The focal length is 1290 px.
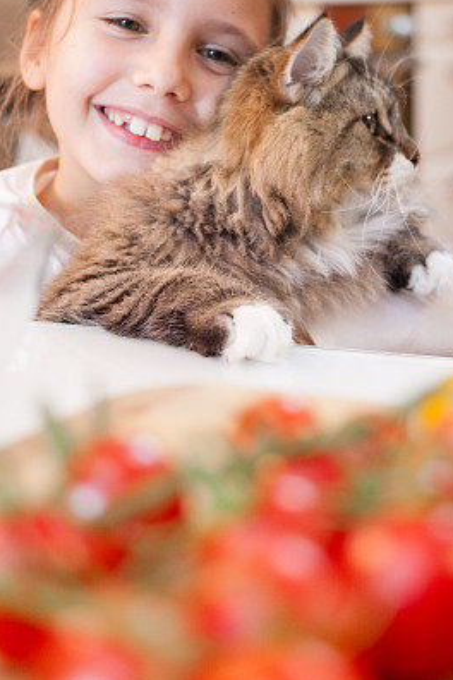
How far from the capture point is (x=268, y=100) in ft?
3.13

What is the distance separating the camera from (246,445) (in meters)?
0.49

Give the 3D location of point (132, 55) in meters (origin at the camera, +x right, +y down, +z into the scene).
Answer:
(-0.08, -0.23, 1.05)

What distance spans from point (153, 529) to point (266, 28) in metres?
0.77

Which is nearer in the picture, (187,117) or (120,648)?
(120,648)

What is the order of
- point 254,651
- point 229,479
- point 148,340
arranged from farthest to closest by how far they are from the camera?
1. point 148,340
2. point 229,479
3. point 254,651

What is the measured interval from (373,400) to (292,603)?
33 centimetres

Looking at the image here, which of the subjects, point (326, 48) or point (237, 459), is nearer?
point (237, 459)

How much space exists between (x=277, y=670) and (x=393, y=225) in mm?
689

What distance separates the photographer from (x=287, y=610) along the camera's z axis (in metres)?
0.33

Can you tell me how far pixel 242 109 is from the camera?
3.14 ft

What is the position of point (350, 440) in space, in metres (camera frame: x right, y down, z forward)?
(0.04, 0.03, 0.44)

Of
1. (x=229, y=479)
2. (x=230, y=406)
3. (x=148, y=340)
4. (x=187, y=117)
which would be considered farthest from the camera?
(x=187, y=117)

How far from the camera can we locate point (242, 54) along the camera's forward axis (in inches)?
42.3

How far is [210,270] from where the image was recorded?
2.89ft

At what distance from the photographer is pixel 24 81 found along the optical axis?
3.89ft

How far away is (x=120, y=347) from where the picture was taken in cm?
81

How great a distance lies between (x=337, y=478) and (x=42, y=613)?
0.39 ft

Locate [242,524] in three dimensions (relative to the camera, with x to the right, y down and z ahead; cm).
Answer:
(0, 5, 38)

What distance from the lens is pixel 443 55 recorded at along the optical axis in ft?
10.7

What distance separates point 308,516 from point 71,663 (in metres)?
0.10

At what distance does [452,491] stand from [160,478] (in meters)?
0.09
